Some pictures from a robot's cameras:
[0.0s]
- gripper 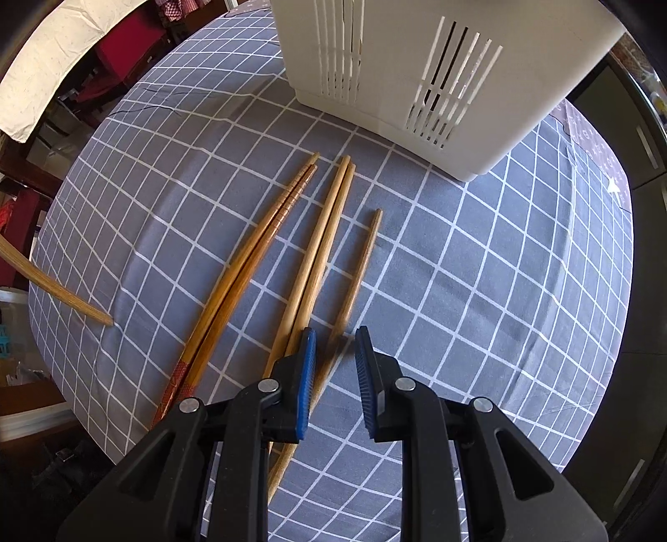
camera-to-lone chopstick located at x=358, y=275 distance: 0.13 m
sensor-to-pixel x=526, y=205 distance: 0.14 m
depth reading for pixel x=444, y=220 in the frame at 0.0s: 0.13 m
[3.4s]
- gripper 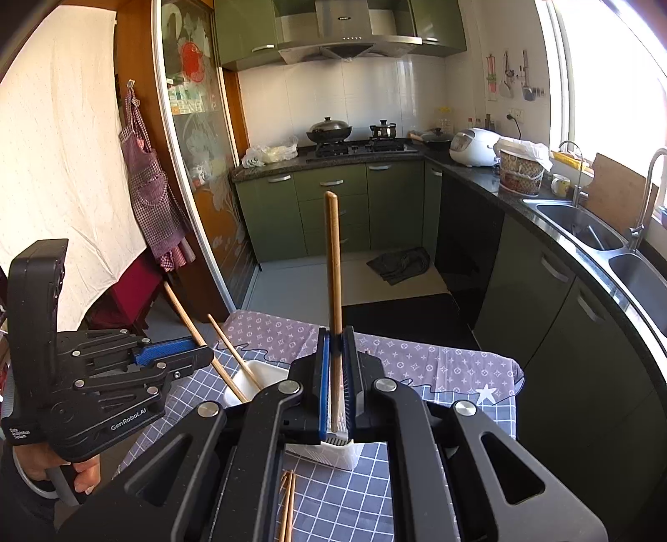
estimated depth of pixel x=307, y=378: 0.09 m
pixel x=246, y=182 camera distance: 1.55 m
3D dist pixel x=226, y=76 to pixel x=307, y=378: 2.08 m
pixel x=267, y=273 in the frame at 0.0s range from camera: 0.13 m
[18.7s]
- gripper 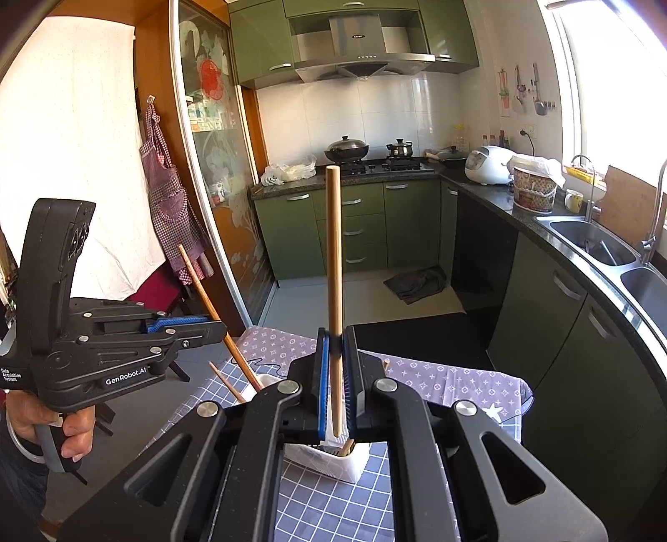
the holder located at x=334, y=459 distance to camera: 0.19 m
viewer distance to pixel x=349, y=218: 1.70 m
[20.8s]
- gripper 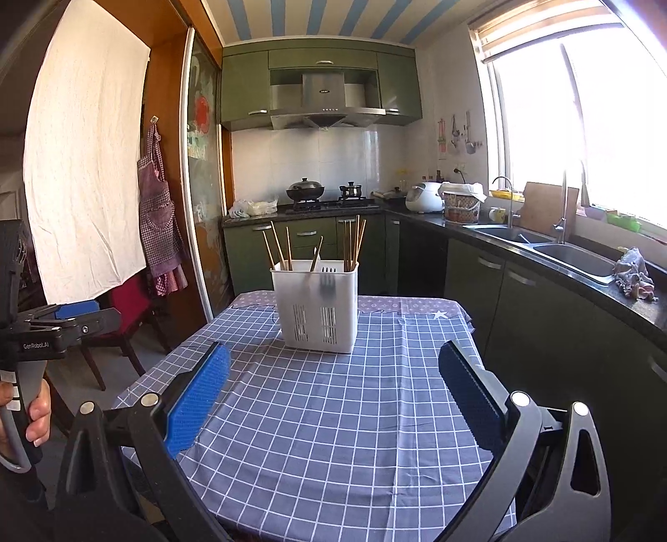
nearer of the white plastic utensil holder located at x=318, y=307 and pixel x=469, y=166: The white plastic utensil holder located at x=318, y=307
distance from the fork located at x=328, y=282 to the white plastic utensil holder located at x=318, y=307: 0.05 m
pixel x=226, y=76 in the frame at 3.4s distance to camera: 1.34 m
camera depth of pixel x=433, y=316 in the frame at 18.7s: 1.51 m
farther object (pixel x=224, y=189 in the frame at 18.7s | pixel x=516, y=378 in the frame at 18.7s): Pixel x=224, y=189 in the frame at 18.7s
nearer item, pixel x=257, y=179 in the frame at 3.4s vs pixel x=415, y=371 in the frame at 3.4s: Pixel x=415, y=371 in the frame at 3.4s
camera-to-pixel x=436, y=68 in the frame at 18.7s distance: 1.39 m
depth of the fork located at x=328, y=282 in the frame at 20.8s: 0.40 m
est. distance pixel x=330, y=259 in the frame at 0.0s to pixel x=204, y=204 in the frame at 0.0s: 0.09 m
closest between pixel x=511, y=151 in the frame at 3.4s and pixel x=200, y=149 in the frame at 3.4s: Pixel x=511, y=151 in the frame at 3.4s
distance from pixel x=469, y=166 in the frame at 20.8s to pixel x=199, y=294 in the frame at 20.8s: 2.00 m
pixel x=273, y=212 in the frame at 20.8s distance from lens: 2.08 m
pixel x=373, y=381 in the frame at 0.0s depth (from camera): 0.08 m
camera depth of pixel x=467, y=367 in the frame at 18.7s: 1.12 m
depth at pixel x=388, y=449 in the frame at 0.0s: 0.12 m
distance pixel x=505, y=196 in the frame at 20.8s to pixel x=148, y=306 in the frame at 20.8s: 2.34 m
